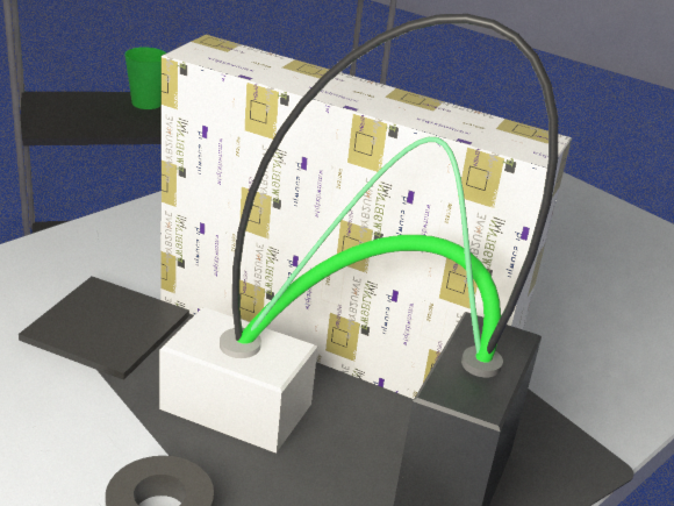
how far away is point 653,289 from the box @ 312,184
Point 653,289 lies at a distance from the box @ 312,184 of about 0.388 m.
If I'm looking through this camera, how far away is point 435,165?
The distance from the camera to point 435,165 is 0.639 m.
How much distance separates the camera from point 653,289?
Relative to the camera, point 653,289 sits at a depth of 0.906 m.
